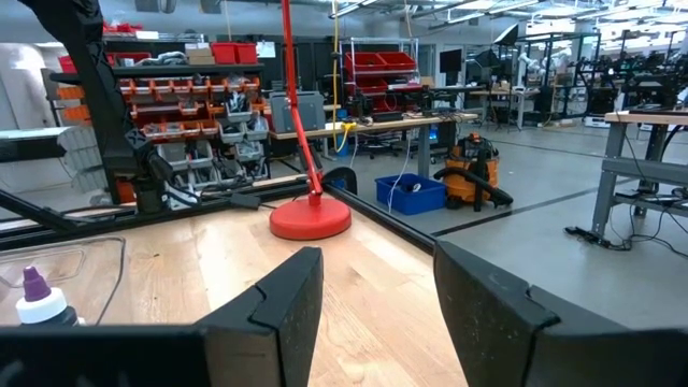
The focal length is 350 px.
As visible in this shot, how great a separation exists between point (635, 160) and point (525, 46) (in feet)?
12.480

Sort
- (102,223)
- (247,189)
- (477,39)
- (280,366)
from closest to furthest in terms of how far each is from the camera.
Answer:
(280,366) → (102,223) → (247,189) → (477,39)

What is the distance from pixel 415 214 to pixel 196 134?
1656mm

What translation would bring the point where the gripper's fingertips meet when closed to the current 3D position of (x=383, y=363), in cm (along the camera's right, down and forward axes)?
(2.2, 13.0, 19.4)

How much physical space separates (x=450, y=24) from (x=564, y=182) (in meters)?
2.974

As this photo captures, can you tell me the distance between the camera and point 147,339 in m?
0.034

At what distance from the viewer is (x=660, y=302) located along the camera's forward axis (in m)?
1.549

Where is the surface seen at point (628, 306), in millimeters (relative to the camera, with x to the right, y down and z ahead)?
(1265, 498, 1532)

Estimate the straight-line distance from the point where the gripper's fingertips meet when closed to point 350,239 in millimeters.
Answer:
439

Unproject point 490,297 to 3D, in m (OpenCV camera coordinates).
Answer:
(0.030, 0.021, 0.071)

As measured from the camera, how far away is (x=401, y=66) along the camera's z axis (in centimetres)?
462.0

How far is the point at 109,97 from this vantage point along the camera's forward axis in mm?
561

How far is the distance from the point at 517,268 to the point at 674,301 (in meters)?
0.648

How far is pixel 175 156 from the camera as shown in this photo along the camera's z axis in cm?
207.5

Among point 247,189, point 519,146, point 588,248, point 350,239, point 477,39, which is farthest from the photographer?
point 477,39

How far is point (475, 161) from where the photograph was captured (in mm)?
2652

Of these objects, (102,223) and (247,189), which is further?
(247,189)

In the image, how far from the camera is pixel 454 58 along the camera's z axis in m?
4.075

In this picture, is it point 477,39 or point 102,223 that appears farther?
point 477,39

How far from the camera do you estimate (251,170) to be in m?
2.251

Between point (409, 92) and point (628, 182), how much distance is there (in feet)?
8.107

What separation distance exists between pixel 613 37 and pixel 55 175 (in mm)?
7056

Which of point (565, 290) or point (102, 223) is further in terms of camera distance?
point (565, 290)

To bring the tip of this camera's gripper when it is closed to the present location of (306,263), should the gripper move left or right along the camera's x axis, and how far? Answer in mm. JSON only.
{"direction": "left", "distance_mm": 20}

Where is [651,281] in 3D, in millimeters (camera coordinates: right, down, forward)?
(1520, 424, 1699)

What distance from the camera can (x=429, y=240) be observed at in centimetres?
49.9

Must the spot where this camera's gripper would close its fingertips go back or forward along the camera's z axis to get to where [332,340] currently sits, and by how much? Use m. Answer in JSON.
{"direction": "forward", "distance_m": 0.226}
